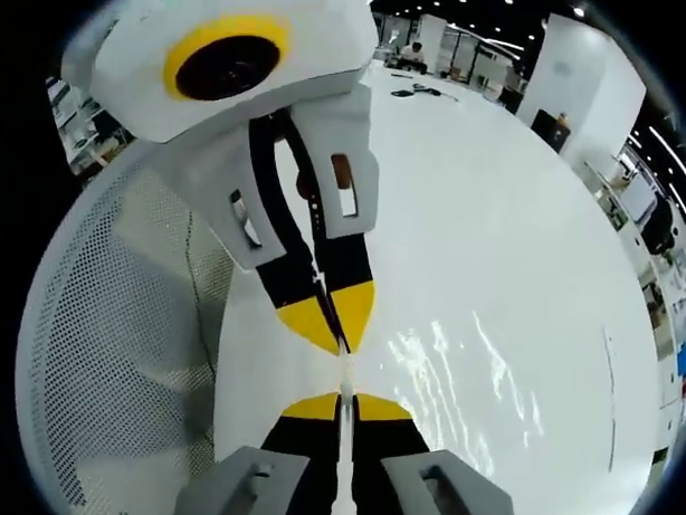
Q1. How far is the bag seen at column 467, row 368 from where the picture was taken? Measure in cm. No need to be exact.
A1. approximately 18 cm

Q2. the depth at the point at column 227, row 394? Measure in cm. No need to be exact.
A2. approximately 15 cm

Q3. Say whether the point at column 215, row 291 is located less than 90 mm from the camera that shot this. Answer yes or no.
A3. no

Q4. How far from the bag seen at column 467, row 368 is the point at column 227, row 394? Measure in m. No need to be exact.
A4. approximately 0.22 m

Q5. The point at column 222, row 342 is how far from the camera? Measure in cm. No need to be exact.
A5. approximately 18 cm

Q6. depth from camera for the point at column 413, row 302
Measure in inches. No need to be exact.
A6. approximately 9 in

